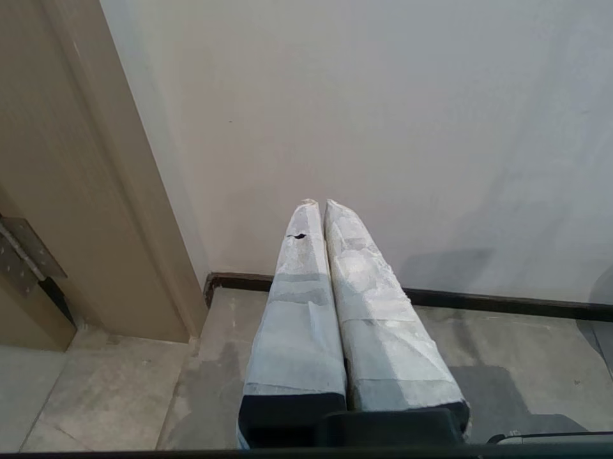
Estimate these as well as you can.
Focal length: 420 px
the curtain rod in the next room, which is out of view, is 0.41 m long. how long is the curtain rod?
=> 0.41 m
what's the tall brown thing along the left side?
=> it's a door frame.
Camera-to-hinge seen at (20, 254) range?
=> ~71.0cm
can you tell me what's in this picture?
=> two gripper fingers wrapped in worn white tape point toward a pale wall with a dark baseboard, next to a brown door frame.
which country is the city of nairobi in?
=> kenya
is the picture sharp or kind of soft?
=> it's a bit soft and grainy, but the main things are still easy to make out.
